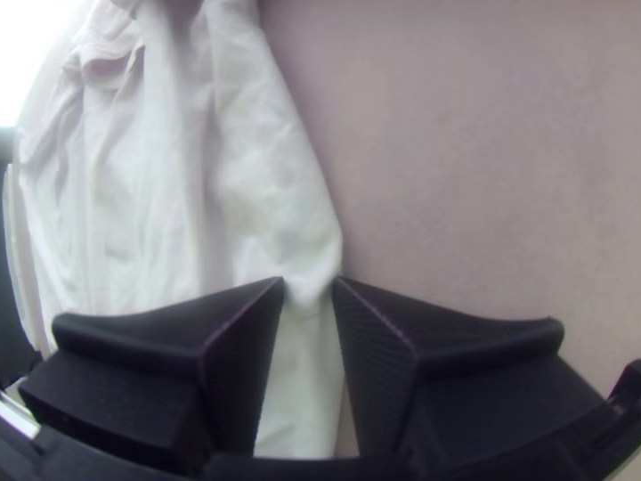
The distance between the camera and the spot at pixel (267, 314) comes out to 90 mm.
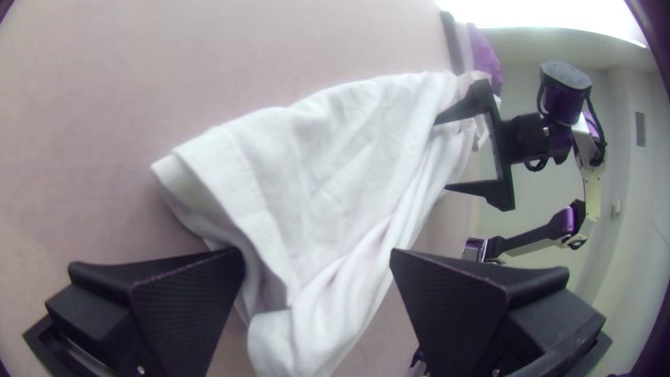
The distance between the camera and the spot at pixel (346, 177) comes out to 148 mm.
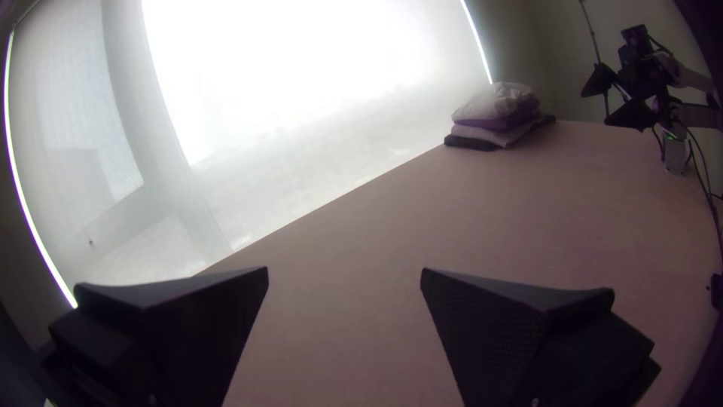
The distance between the camera and the spot at pixel (227, 234) comes out to 635 mm.
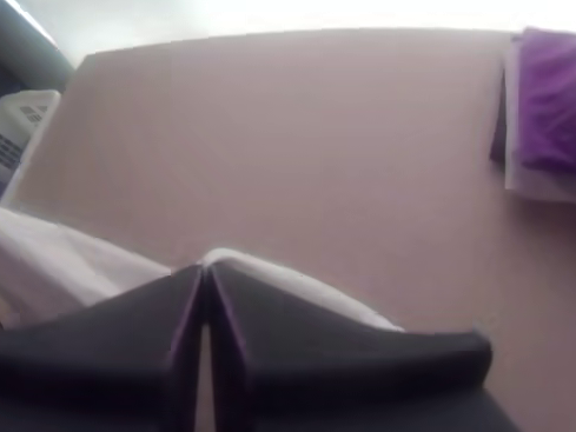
The distance between the camera and the spot at pixel (554, 187) comes out to 335 mm.
